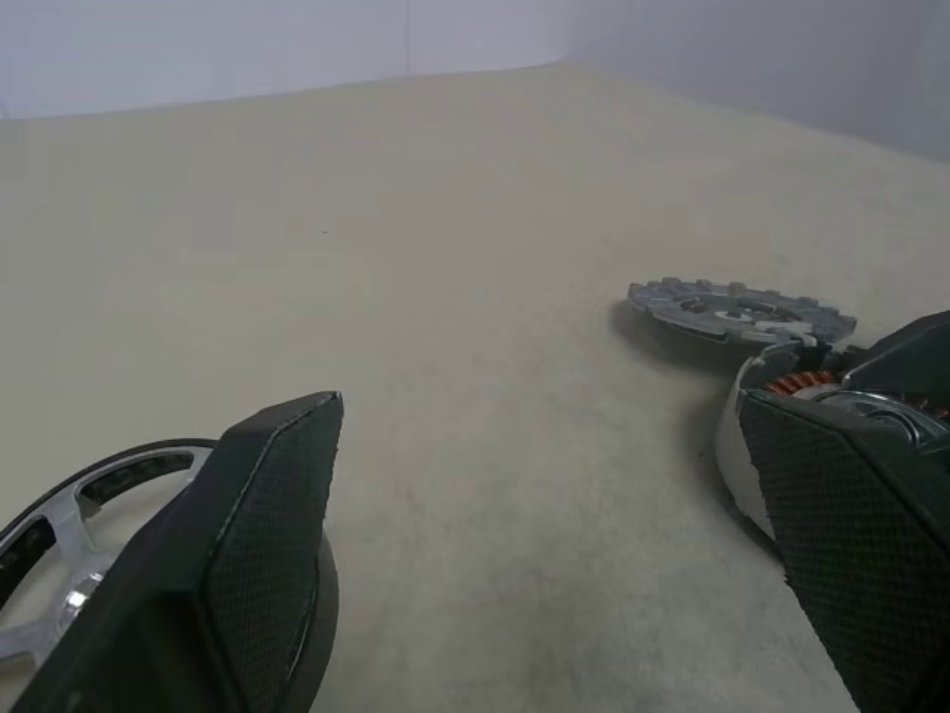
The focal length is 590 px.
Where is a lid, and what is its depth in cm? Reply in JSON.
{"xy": [723, 312], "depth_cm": 23.2}
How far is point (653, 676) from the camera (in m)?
0.138
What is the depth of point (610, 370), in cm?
23.0
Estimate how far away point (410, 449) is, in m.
0.193
